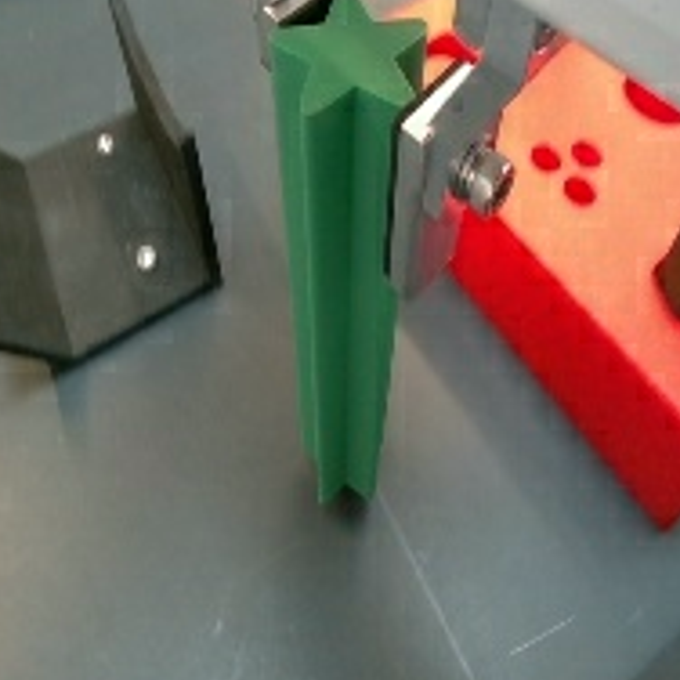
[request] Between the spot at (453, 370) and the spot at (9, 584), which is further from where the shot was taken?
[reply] The spot at (453, 370)
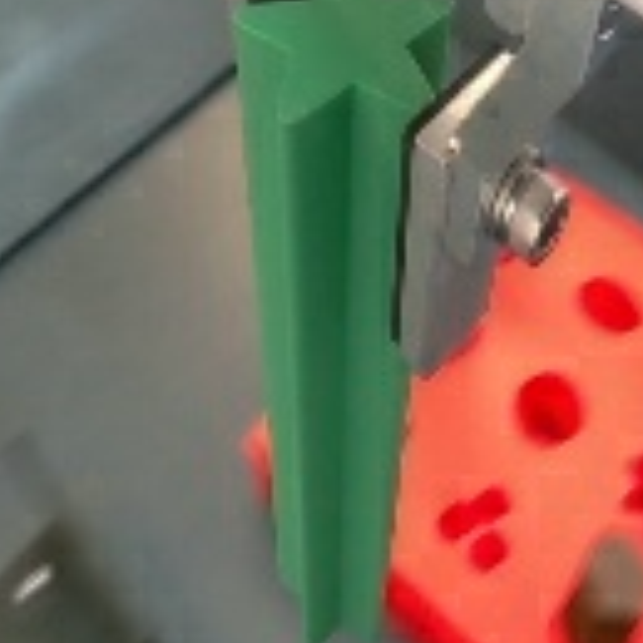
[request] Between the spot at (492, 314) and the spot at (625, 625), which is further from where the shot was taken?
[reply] The spot at (492, 314)
